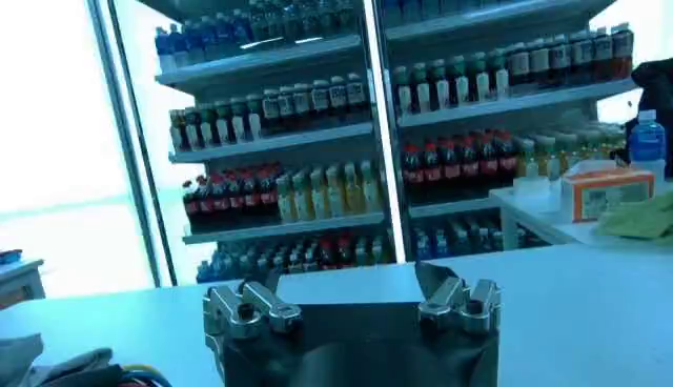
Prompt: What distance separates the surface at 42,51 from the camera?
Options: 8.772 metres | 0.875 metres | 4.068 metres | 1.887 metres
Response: 1.887 metres

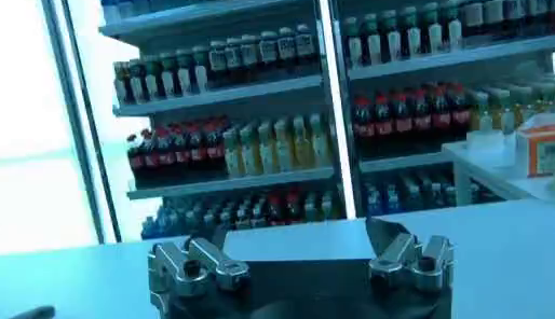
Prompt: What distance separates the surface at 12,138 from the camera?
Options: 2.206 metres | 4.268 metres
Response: 2.206 metres

